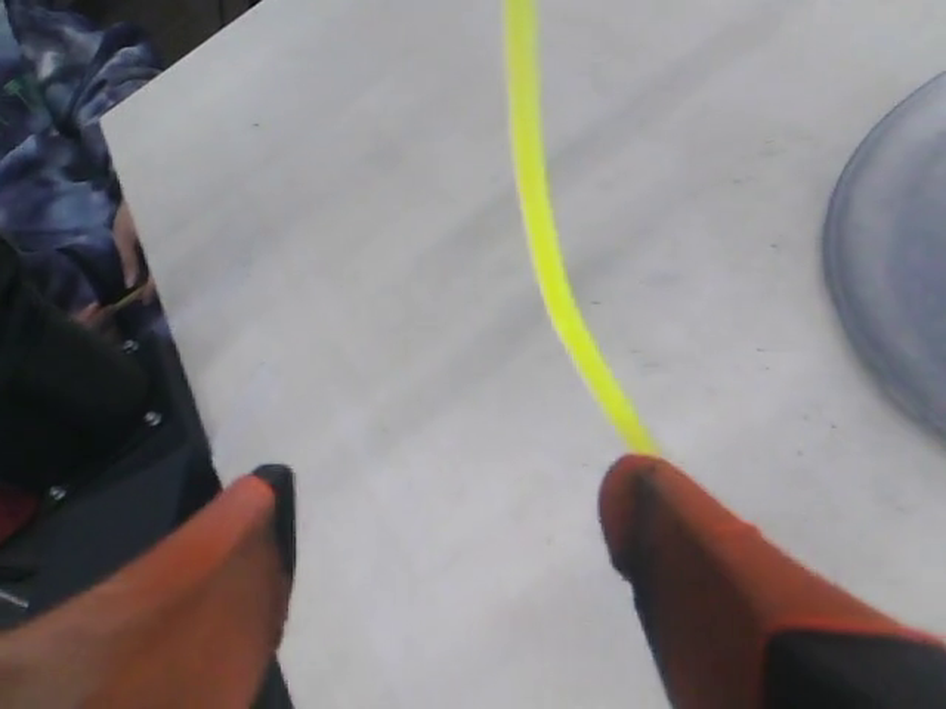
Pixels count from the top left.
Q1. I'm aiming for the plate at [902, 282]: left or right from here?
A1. right

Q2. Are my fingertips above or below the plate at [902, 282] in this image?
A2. below

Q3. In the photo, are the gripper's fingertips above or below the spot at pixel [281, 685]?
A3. above

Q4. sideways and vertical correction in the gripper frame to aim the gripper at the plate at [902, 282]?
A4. 7.7 in right, 1.0 in down

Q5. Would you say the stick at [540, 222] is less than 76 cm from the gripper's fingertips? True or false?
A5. true

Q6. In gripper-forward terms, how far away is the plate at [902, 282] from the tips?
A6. 8.3 in

